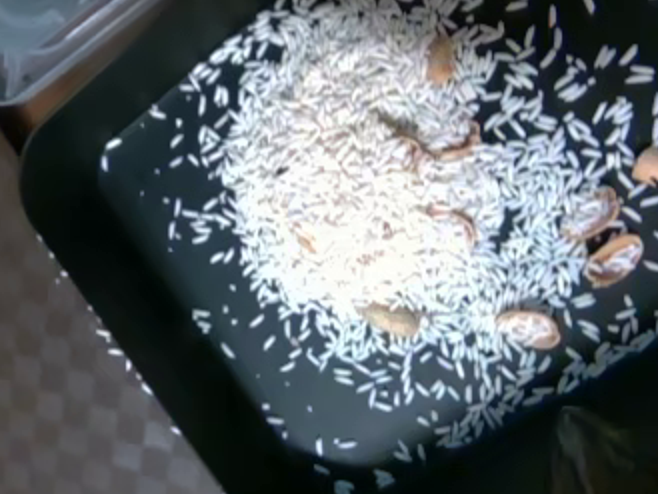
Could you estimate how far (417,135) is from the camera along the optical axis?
0.734 feet

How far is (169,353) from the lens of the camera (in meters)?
0.233

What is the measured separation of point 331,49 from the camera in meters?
0.222

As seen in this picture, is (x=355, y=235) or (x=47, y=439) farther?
(x=47, y=439)

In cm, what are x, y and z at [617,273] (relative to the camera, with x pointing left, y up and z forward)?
(-9.0, -0.8, 22.5)

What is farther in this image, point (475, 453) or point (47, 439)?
point (47, 439)

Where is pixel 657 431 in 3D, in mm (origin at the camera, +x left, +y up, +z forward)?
(-91, -52, 203)

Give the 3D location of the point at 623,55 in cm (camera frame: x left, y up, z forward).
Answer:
(-8.9, 5.9, 21.4)

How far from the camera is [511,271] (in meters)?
0.229

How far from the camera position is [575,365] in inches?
9.15

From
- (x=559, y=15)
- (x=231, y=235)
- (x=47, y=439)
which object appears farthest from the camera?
(x=47, y=439)

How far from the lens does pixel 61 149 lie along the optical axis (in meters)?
0.212

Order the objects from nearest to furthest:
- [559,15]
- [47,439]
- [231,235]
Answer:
[559,15] < [231,235] < [47,439]

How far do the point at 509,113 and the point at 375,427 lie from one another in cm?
11.9

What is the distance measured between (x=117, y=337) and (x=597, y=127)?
17.0 centimetres

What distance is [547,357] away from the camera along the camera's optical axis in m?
0.233

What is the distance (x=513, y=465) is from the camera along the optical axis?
0.227 meters

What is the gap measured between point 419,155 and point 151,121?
0.098 metres

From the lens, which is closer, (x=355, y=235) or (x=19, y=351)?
(x=355, y=235)

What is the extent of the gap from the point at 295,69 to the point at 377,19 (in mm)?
31

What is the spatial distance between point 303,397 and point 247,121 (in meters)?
0.104

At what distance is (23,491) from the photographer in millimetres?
269
